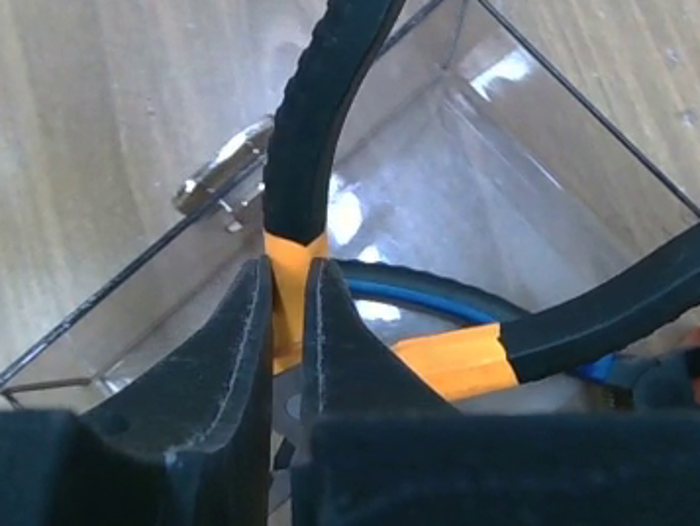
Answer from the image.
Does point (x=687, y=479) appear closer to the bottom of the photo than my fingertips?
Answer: Yes.
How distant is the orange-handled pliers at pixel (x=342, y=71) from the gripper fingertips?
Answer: I'd put it at 4.5 cm.
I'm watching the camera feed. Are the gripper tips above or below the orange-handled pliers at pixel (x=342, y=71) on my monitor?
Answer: In the image, the gripper tips are below the orange-handled pliers at pixel (x=342, y=71).
